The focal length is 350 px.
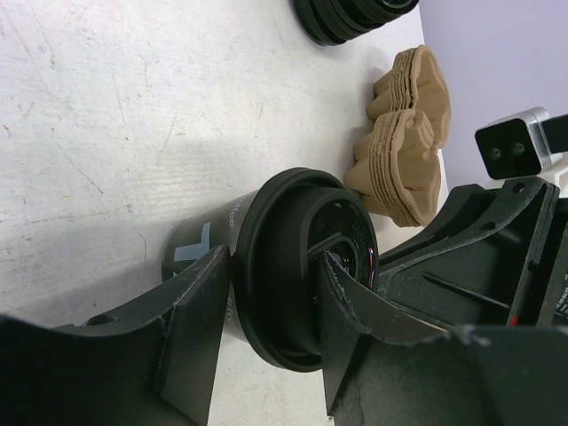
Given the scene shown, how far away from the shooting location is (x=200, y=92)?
9.23 inches

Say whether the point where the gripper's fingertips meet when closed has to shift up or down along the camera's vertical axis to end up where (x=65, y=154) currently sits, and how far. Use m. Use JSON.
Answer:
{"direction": "up", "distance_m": 0.048}

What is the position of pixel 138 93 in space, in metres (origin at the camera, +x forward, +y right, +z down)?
(0.202, -0.084, -0.072)

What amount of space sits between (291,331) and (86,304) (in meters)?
0.108

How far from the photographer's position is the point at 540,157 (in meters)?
0.224

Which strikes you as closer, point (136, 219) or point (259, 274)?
point (259, 274)

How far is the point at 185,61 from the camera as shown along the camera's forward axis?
228mm

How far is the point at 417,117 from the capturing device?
35.8 cm

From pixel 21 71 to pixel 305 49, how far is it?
239mm

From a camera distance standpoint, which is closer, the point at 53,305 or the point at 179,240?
the point at 53,305

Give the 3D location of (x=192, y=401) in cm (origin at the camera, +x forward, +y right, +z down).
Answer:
(9.3, -2.4, 5.0)

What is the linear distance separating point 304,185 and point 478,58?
2.075 feet

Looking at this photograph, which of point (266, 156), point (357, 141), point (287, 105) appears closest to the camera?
point (266, 156)

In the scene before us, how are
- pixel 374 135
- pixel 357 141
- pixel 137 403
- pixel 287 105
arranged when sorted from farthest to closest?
pixel 357 141 > pixel 374 135 > pixel 287 105 > pixel 137 403

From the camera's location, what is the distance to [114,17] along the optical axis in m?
0.195

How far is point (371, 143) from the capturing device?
0.322 m

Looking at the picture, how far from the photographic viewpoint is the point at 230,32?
25.9cm

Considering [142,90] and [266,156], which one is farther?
[266,156]

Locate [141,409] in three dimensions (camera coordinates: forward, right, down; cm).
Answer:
(6.6, -2.7, 3.7)

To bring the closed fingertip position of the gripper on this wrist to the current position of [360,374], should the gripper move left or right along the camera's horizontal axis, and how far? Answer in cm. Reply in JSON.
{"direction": "right", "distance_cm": 1.8}

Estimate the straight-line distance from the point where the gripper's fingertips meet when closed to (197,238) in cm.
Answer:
5.2

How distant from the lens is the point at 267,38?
289 mm

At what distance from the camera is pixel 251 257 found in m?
0.135

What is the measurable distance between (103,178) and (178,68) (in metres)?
0.090

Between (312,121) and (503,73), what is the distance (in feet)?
1.540

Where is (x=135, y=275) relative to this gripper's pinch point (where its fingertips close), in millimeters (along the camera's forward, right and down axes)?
(42, -76, 15)

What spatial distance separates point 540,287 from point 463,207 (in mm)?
63
